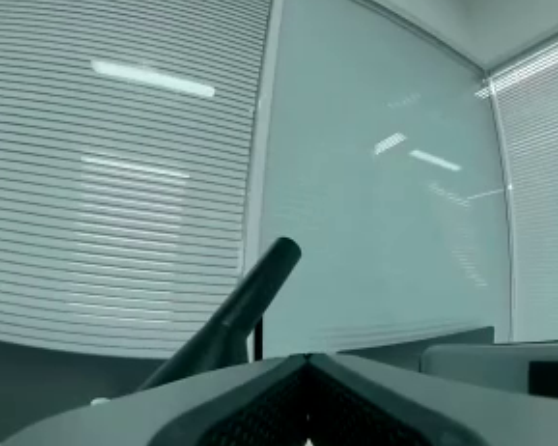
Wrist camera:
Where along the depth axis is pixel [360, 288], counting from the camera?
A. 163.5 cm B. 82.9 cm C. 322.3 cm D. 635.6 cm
B. 82.9 cm
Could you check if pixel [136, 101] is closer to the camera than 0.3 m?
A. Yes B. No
B. No
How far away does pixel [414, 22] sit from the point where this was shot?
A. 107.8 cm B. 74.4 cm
A. 107.8 cm
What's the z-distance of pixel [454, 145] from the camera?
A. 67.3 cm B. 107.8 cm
B. 107.8 cm
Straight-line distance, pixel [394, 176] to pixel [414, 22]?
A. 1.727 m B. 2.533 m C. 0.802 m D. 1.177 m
C. 0.802 m
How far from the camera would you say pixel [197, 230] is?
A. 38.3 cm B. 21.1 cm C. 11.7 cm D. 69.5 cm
D. 69.5 cm
